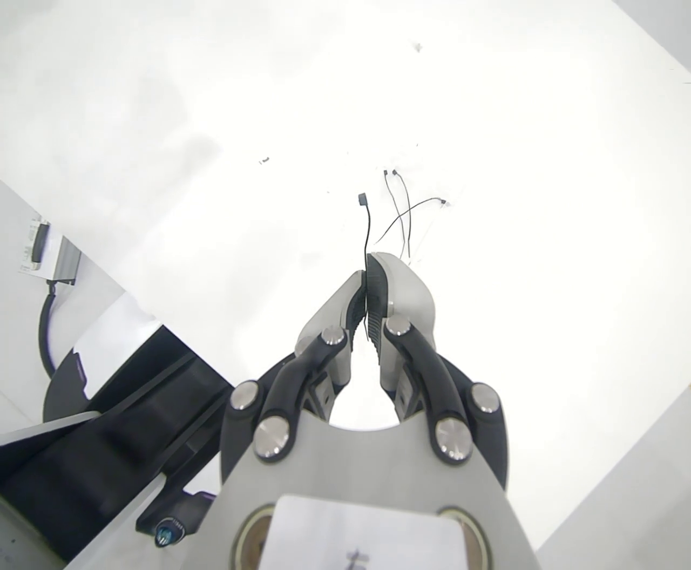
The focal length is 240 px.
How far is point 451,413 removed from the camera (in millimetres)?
61

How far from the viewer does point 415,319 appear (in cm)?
9.6

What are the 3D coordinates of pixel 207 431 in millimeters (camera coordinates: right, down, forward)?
(-378, 393, 574)

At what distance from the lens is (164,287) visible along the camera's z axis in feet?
0.88

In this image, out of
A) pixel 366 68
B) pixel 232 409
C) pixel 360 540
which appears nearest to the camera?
pixel 360 540

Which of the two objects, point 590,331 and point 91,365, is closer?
point 590,331

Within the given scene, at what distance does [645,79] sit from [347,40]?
1.073 feet

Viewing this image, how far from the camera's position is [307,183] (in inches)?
10.54

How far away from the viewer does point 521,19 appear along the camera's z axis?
260 millimetres

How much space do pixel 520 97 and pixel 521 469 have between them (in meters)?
0.41

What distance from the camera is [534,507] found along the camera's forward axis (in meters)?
0.27

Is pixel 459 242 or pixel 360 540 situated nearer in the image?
pixel 360 540

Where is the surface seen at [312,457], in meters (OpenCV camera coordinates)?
(-0.012, 0.044, 0.055)

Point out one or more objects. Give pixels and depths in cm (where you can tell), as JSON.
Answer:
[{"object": "white table", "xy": [215, 107], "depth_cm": 26.6}, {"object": "thin black zip tie", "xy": [368, 226]}]

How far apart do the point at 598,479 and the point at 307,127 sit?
0.51m

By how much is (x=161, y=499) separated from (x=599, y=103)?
107.6 centimetres

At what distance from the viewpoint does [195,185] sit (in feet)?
0.88

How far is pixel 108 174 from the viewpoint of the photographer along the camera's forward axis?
26.6 centimetres
